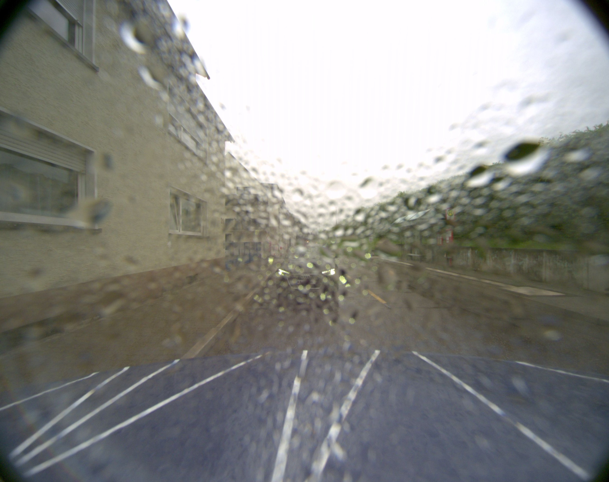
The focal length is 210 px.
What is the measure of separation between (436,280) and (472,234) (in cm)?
598

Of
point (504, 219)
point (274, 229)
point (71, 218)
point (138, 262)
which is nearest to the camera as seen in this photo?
point (71, 218)

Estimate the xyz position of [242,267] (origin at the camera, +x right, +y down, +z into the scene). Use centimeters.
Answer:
(-404, 156, 1362)

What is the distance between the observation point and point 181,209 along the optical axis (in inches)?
295

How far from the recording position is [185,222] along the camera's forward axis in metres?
7.76

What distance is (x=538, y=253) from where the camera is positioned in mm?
7012

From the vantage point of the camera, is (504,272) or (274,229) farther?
(274,229)

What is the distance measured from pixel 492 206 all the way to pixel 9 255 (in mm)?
15450

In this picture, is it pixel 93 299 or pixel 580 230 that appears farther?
pixel 580 230

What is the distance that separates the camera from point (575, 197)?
749 centimetres

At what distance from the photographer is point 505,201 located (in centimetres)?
1003

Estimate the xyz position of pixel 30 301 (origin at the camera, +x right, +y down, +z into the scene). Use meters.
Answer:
(-3.73, 0.79, 2.90)

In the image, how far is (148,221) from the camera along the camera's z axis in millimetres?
5182

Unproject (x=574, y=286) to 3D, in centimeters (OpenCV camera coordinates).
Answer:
(750, 119, 597)

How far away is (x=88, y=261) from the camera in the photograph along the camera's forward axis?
3713 mm

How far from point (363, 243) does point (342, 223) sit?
72.2ft

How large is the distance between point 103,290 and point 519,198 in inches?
571

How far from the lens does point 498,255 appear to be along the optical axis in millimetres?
8300

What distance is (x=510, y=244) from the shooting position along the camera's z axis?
390 inches

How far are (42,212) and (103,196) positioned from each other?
804 mm

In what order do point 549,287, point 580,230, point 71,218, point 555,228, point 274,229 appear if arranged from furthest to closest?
1. point 274,229
2. point 555,228
3. point 580,230
4. point 549,287
5. point 71,218

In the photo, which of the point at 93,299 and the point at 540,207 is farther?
the point at 540,207

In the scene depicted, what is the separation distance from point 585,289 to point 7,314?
38.1 feet
